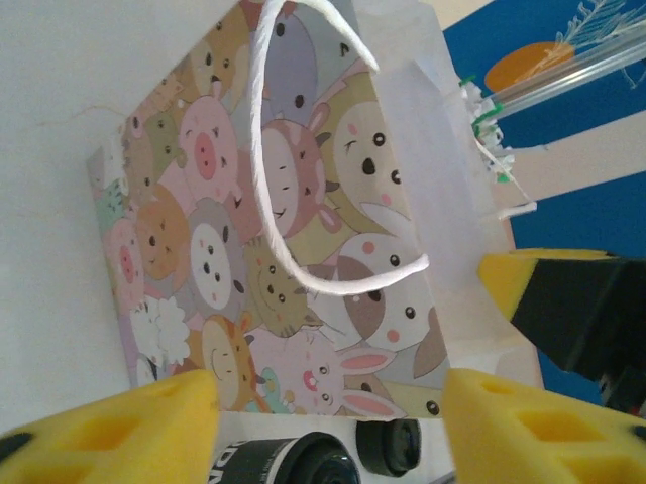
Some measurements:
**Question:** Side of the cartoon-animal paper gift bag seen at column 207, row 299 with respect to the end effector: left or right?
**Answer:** left

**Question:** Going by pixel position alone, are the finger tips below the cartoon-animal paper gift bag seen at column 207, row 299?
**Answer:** yes

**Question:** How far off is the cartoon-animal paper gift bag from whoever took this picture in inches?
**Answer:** about 9.2 inches

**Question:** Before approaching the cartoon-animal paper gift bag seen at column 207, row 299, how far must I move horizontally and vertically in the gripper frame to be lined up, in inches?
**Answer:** left by 2.8 inches and down by 2.4 inches

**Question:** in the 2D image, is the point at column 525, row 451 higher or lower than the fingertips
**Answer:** lower

